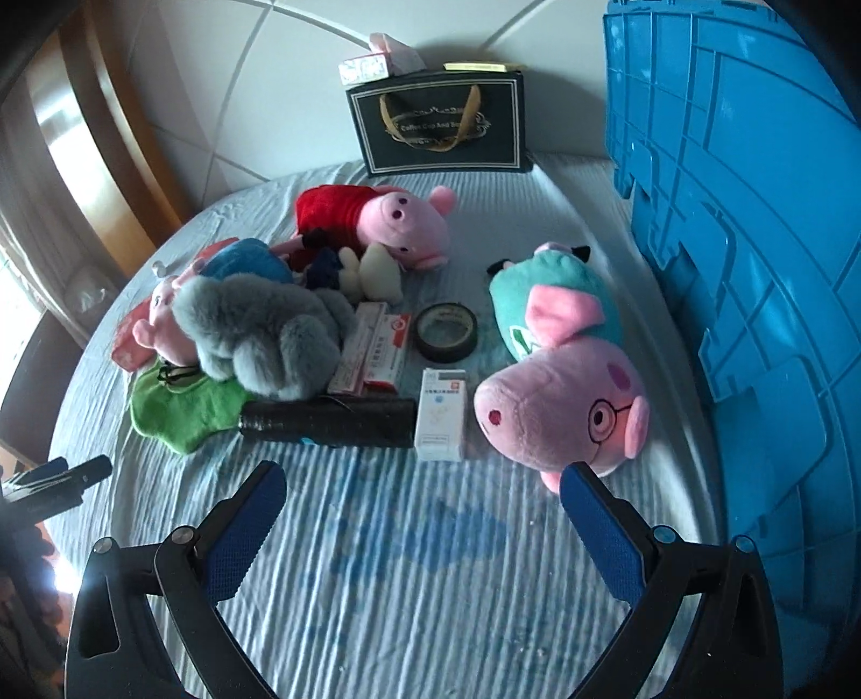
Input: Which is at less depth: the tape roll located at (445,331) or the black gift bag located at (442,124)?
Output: The tape roll
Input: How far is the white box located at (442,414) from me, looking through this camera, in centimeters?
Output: Approximately 21.8 centimeters
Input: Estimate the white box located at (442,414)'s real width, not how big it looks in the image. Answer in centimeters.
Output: Approximately 3.3 centimeters
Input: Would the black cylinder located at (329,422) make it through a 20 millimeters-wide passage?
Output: No
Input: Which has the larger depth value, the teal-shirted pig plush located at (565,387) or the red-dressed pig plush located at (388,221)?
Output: The red-dressed pig plush
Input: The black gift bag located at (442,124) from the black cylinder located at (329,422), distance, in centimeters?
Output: Approximately 46.1 centimeters
